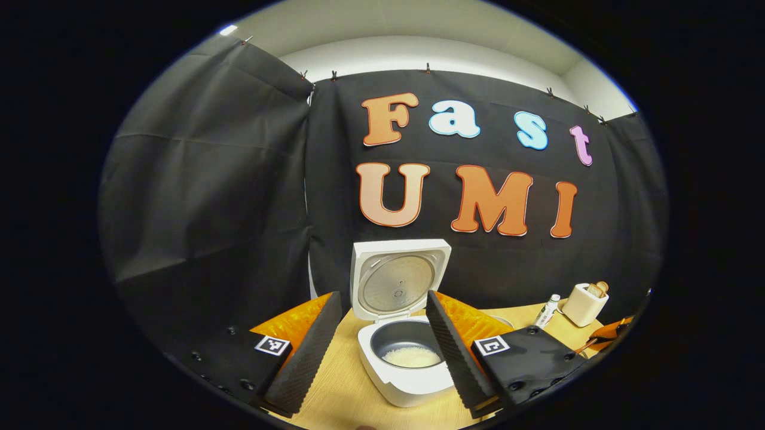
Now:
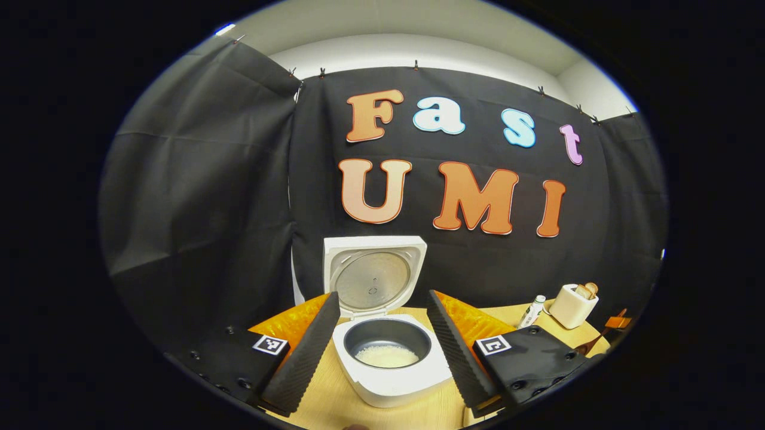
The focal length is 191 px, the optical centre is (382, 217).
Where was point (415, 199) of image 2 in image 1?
[433, 203]
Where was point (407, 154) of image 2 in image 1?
[425, 158]
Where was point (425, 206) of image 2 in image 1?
[443, 209]
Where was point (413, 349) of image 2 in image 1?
[434, 349]
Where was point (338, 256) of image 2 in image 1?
[368, 260]
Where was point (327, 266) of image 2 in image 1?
[357, 270]
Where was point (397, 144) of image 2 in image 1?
[414, 148]
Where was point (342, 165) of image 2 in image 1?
[359, 168]
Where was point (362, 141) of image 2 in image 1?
[379, 144]
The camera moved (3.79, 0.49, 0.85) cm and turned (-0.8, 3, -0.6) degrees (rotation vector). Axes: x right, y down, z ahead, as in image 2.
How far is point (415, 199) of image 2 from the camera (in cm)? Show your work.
Match in image 1: (433, 203)
Lens distortion: small
Without the rotation = (433, 203) rotated by (0.8, -3, 0.6) degrees = (423, 201)
Shift in x = 423 - 415 = 8 px, too small to triangulate
Depth ≈ 78.3 cm
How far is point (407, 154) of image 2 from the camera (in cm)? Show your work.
Match in image 1: (425, 158)
Lens distortion: too large to triangulate
Depth ≈ 77.9 cm
